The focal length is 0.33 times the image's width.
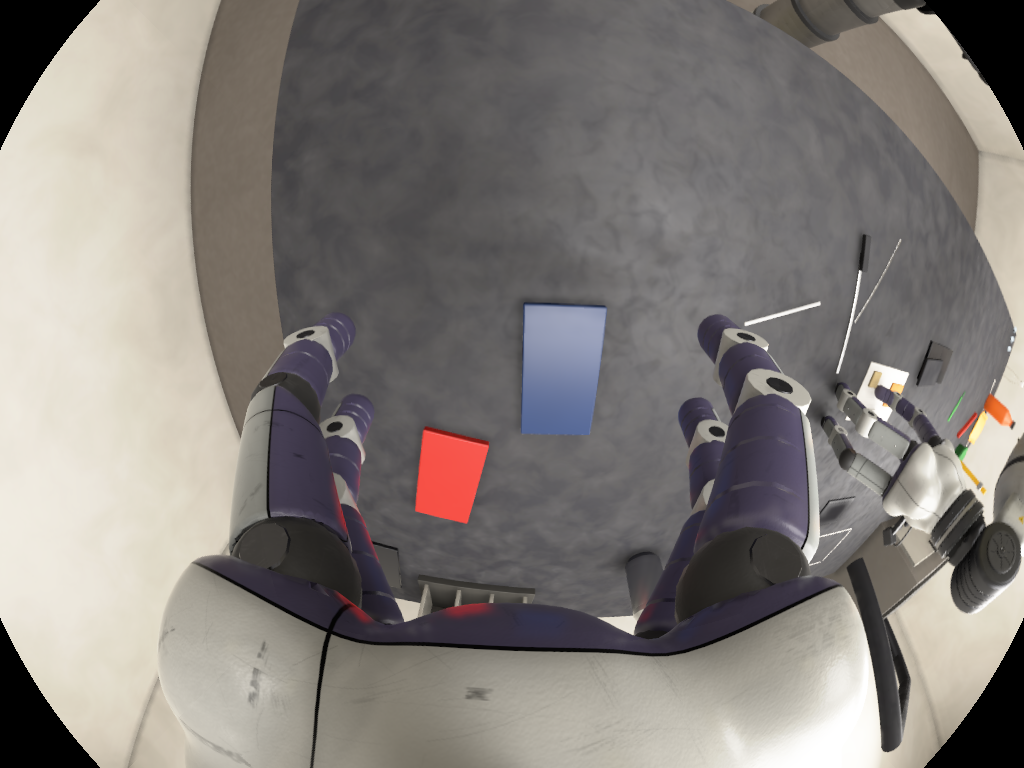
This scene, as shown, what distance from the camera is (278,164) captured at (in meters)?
0.250

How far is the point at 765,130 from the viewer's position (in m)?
0.208

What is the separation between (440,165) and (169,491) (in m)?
1.881

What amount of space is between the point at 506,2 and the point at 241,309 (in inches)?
62.16

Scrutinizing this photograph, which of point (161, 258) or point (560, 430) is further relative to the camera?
point (161, 258)

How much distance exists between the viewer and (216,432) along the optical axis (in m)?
1.356

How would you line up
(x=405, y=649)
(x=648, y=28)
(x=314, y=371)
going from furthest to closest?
(x=648, y=28)
(x=314, y=371)
(x=405, y=649)

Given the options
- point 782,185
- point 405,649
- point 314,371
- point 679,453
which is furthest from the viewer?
point 679,453

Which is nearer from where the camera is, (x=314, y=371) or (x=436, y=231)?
(x=314, y=371)

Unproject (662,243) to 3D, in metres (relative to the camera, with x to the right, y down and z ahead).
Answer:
(0.145, -0.135, 0.286)

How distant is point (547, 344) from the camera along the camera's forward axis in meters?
0.336

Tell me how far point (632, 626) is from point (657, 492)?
148.9 centimetres

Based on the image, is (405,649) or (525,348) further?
(525,348)

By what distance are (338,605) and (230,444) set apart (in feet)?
7.145

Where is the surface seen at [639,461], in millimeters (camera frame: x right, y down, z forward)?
(169, 102, 419)

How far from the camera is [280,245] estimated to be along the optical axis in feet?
0.971

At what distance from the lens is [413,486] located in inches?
18.19

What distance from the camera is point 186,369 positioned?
3.639ft

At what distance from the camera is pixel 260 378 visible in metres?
1.347

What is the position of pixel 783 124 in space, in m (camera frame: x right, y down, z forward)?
(0.287, -0.275, 0.199)

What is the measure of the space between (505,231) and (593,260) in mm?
87

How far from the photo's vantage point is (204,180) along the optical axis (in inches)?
33.79

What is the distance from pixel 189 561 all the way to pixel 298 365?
2077mm
